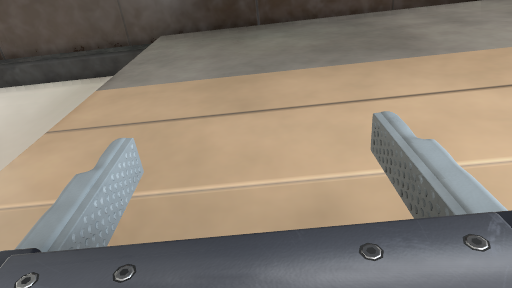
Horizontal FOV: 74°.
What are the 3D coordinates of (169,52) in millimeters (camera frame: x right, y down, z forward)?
(-187, -198, 742)

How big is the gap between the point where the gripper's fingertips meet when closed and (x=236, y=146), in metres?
0.17

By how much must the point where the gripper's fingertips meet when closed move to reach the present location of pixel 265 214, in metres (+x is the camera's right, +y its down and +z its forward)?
(0.008, 0.049, 0.075)

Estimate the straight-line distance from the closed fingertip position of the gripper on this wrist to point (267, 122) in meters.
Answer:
0.21

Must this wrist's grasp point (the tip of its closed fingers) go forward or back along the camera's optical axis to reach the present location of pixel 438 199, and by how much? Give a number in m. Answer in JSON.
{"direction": "back", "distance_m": 0.061}

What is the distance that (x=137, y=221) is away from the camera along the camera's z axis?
24.7 centimetres

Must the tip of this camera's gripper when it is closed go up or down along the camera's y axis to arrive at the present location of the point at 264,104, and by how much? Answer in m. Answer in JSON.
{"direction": "up", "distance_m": 0.048}

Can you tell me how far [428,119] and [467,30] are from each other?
41.8 centimetres

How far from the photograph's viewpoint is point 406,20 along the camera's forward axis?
779 millimetres

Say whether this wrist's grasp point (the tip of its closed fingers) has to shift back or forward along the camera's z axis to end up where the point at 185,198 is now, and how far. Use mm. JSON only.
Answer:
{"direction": "forward", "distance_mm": 101}

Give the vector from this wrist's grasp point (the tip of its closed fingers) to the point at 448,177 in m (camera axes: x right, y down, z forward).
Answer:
(0.061, 0.011, -0.057)

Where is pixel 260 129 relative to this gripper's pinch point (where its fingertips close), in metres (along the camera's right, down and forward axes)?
(0.006, -0.015, 0.195)

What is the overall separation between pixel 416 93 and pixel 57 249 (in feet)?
1.31

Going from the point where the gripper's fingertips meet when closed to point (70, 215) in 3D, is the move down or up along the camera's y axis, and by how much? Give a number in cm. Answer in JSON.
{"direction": "down", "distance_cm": 2.3}

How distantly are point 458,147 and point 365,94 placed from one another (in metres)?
0.14

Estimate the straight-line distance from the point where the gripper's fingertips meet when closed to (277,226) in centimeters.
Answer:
8.5

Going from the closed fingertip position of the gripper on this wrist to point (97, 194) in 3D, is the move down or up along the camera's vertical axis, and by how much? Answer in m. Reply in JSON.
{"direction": "down", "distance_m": 0.018}

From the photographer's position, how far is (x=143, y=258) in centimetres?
7.4

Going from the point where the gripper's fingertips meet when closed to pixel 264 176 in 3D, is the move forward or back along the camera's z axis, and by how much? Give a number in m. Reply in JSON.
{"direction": "forward", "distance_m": 0.117}

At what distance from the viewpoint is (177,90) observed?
504 mm
